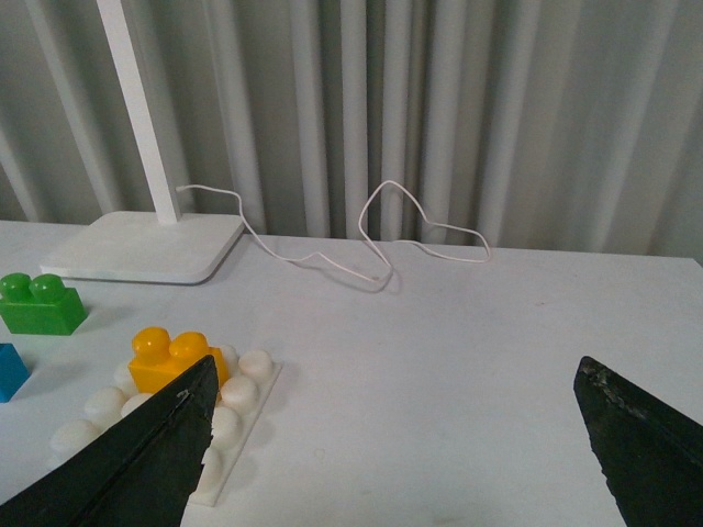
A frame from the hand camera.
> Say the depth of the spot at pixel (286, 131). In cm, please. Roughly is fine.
The depth is 59 centimetres.
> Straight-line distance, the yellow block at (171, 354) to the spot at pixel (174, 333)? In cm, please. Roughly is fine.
roughly 13 centimetres
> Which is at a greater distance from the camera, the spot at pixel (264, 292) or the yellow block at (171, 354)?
The spot at pixel (264, 292) is further away.
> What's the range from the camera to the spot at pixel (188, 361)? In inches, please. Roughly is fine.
Looks like 12 inches.
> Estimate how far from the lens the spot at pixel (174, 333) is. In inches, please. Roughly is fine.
Looks like 17 inches.
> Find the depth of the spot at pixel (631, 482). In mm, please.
I'd estimate 82 millimetres.
